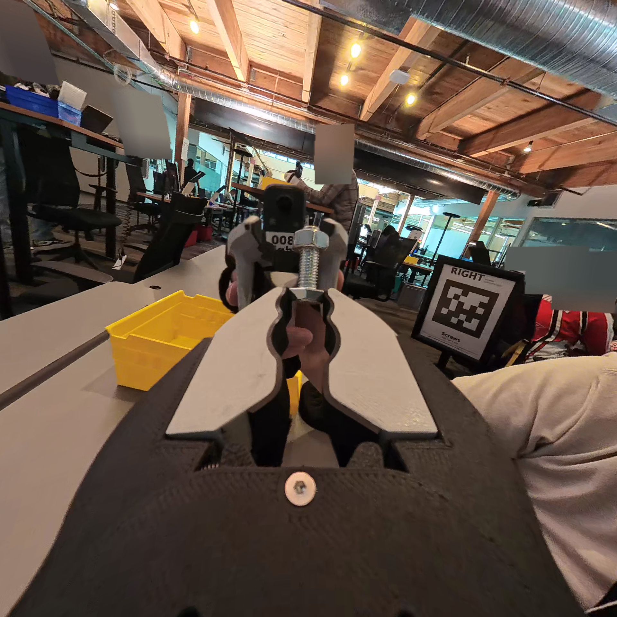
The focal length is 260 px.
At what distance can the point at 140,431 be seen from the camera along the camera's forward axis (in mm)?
64

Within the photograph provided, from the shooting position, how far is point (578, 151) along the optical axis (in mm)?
4561

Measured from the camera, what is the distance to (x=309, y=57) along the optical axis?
365.7 centimetres

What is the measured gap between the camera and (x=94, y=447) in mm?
308

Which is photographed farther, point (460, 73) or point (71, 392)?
point (460, 73)

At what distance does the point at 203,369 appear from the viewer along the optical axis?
8.1cm

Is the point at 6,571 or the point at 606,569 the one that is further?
the point at 606,569

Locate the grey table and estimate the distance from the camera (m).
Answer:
(50, 417), 0.328 m

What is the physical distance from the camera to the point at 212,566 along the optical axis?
0.134 ft

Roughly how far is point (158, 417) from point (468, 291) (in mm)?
929

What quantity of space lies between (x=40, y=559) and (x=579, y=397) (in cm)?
54.6

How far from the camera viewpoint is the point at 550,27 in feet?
5.92

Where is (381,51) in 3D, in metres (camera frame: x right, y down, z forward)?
(1.061, -3.723, 3.756)

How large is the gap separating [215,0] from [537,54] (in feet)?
11.39

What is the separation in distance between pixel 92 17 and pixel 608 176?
8.30 metres

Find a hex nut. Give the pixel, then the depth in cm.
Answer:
(310, 238), 12.1 cm

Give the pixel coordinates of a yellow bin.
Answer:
(160, 337)

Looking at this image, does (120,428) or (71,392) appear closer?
(120,428)

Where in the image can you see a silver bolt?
(308,267)

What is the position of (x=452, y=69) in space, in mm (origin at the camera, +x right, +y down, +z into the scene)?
(2059, -3411, 3690)

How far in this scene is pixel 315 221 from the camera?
2009mm
